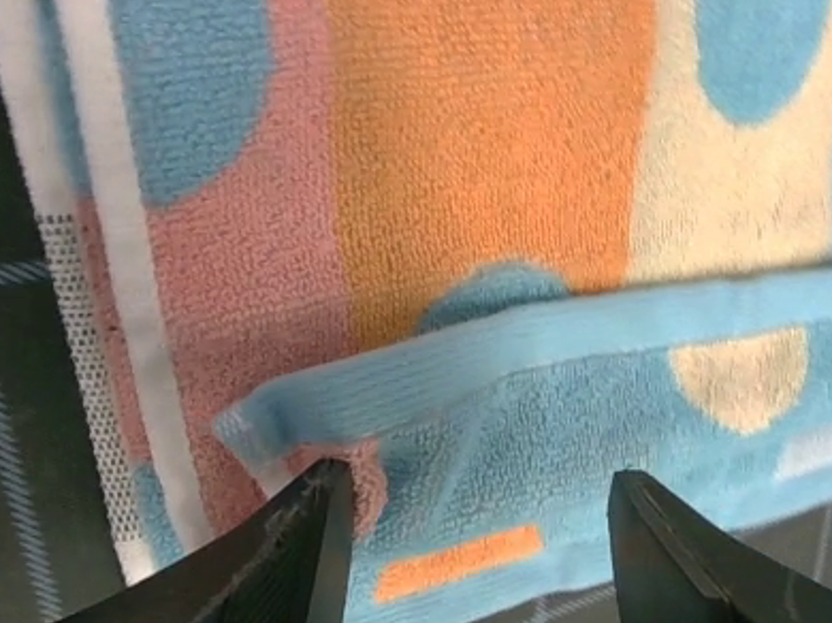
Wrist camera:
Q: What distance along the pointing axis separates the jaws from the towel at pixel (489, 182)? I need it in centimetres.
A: ~4.7cm.
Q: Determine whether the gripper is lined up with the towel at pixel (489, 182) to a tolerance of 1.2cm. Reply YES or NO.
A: NO.
